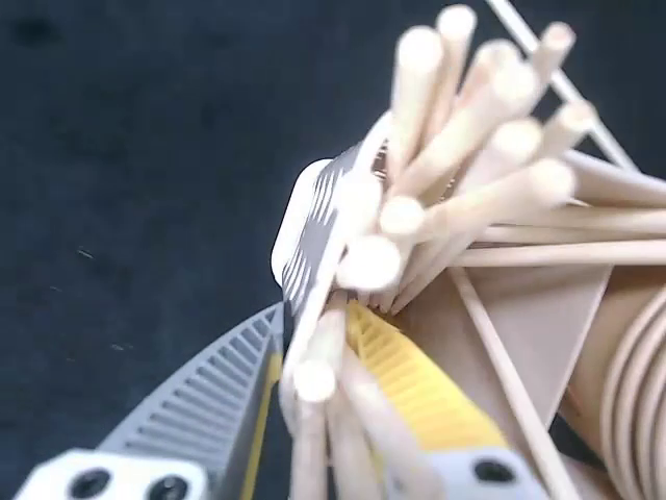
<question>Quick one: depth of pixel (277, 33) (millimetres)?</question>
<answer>273</answer>
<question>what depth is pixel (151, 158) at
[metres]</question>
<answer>0.270</answer>
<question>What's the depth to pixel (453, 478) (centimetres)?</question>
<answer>7.3</answer>
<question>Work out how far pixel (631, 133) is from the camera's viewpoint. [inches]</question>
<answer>11.6</answer>
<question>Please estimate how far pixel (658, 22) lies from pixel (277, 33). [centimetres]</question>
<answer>23.8</answer>
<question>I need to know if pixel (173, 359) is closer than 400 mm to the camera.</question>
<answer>Yes</answer>
